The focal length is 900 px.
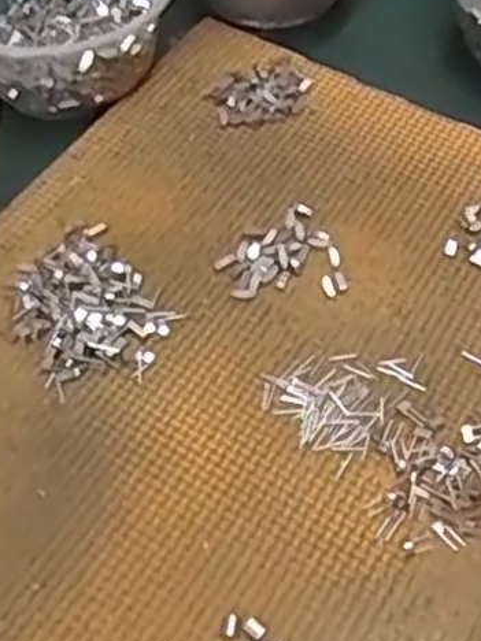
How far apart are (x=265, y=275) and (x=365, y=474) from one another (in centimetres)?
9.4

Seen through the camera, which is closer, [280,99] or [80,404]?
[80,404]

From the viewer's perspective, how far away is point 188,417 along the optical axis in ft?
1.096

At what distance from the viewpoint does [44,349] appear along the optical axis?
13.75 inches

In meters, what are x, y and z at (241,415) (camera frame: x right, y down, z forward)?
(0.001, 0.035, 0.333)

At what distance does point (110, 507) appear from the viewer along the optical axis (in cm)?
31.7

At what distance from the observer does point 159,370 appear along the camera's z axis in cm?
34.4

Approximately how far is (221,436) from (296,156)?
14.0cm

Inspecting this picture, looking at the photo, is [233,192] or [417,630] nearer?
[417,630]

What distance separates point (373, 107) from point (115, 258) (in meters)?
0.143

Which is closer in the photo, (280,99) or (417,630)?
(417,630)

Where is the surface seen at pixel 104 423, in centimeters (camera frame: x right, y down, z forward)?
(-4.9, 3.8, 33.4)

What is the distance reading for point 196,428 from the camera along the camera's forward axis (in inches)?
13.04

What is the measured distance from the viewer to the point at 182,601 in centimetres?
29.7

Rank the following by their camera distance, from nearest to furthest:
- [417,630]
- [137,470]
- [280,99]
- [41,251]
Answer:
1. [417,630]
2. [137,470]
3. [41,251]
4. [280,99]

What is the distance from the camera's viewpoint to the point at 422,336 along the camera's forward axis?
0.349 metres

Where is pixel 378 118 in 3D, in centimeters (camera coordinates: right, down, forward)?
(6.4, -9.4, 41.4)

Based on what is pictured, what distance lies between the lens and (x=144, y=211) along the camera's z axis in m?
0.388

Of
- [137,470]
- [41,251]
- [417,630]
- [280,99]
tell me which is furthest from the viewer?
[280,99]

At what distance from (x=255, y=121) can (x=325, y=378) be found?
137 millimetres

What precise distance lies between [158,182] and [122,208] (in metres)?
0.021

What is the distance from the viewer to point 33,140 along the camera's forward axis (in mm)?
425

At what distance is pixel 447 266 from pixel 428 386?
5.8cm
